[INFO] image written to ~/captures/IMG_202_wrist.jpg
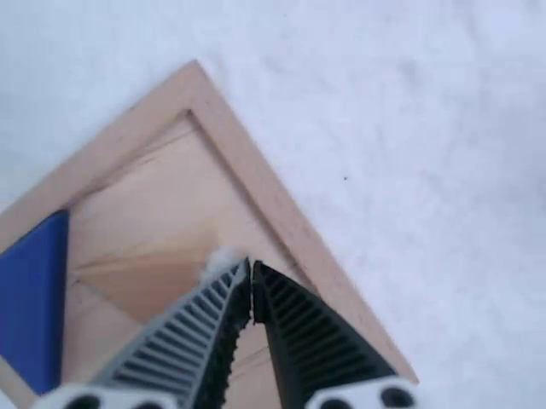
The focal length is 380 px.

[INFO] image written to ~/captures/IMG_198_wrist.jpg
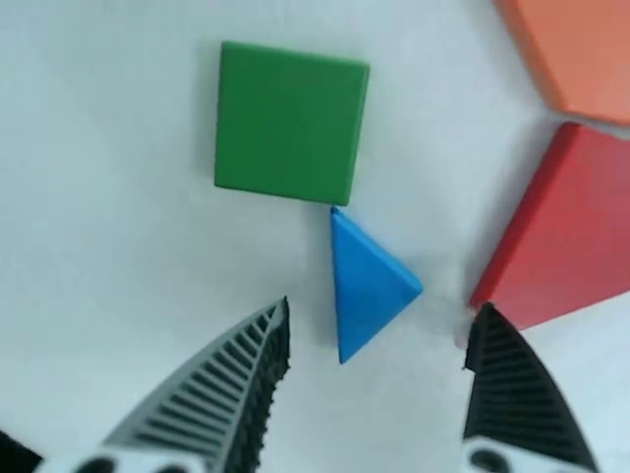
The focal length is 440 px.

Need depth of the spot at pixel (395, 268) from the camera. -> 0.124 metres
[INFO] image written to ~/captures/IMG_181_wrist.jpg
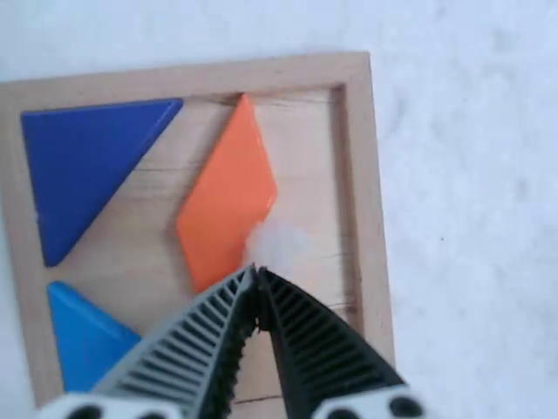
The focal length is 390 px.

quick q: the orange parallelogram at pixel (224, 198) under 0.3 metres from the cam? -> yep
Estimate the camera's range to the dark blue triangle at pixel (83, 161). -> 0.125 metres
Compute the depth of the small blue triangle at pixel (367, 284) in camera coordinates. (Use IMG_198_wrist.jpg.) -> 0.126 metres
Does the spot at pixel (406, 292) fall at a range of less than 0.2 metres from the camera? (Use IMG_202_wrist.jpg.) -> yep
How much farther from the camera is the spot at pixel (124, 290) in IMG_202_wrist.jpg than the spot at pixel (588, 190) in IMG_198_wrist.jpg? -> 0.022 metres
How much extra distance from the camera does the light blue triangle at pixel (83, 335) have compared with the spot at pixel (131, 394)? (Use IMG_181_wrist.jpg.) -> 0.051 metres
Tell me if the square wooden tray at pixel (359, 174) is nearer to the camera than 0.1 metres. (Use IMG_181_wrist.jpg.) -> nope
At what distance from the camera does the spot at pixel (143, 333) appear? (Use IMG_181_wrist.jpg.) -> 0.135 metres
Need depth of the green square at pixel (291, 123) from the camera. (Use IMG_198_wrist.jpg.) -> 0.108 metres
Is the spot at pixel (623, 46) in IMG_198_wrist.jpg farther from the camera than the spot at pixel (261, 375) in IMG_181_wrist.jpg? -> nope
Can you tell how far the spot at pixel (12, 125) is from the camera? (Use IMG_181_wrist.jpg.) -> 0.129 metres
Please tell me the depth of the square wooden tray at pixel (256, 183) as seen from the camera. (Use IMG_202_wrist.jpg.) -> 0.123 metres
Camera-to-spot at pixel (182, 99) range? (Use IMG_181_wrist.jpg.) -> 0.133 metres
